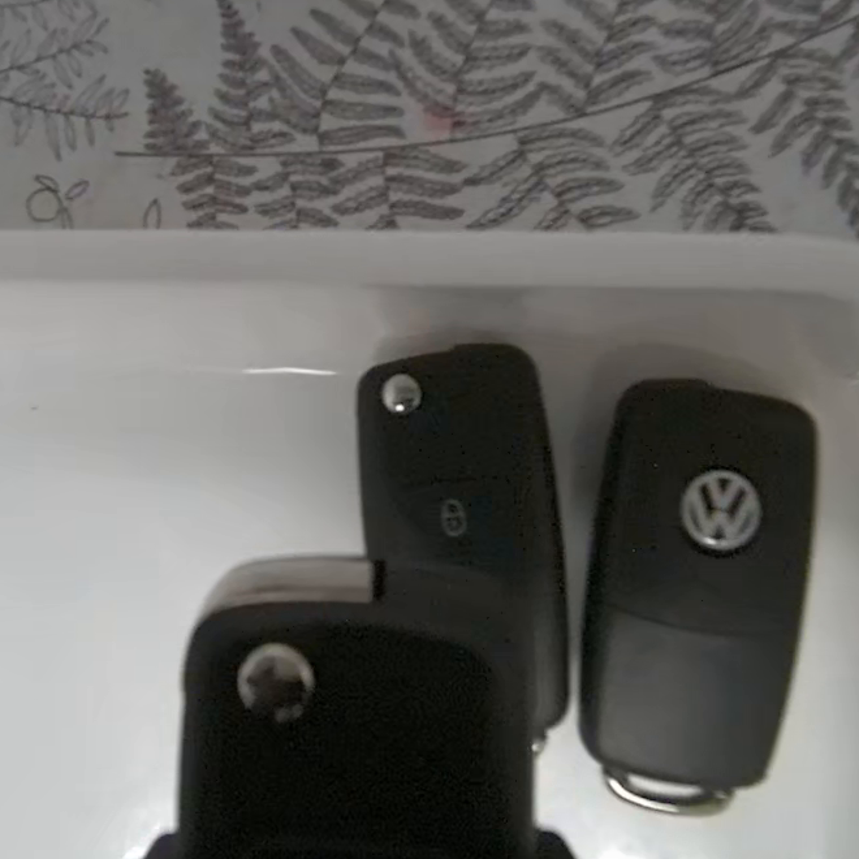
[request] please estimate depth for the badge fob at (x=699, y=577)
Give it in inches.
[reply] about 5.6 inches
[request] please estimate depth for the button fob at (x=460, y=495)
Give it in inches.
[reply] about 5.9 inches
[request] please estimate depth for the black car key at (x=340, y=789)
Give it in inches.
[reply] about 3.1 inches
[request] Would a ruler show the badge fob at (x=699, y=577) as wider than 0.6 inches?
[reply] yep
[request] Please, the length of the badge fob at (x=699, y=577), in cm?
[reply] about 6.2 centimeters
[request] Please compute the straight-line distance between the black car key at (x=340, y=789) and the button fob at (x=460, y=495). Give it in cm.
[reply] about 7.6 centimeters
